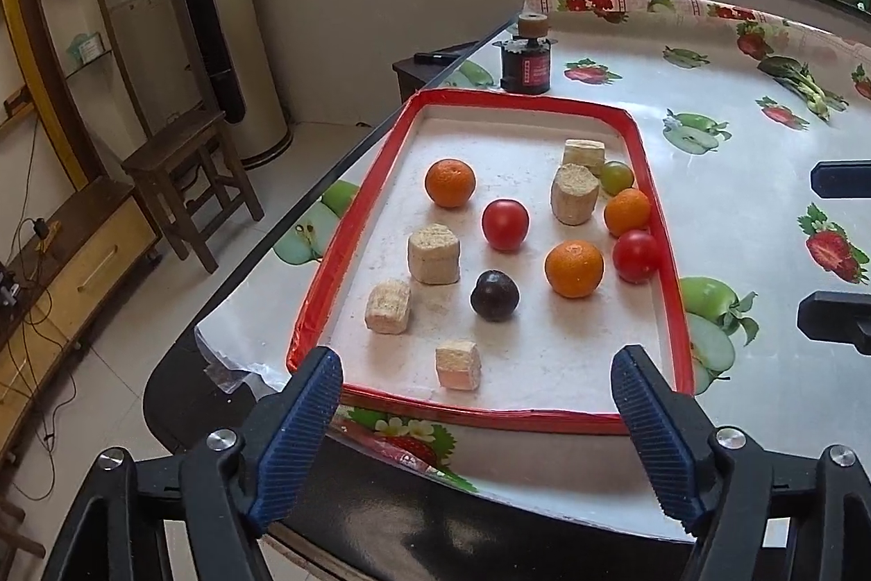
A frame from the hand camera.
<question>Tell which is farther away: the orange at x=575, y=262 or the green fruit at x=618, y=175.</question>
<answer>The green fruit, it's more distant.</answer>
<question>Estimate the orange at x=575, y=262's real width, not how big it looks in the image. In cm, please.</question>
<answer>Looks like 3.5 cm.</answer>
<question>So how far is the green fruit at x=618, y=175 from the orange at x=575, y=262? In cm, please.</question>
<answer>Estimated: 11.3 cm.</answer>
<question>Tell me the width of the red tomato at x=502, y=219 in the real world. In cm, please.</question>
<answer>3.0 cm, roughly.</answer>
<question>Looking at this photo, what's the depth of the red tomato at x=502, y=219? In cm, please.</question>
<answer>About 27.1 cm from the camera.</answer>
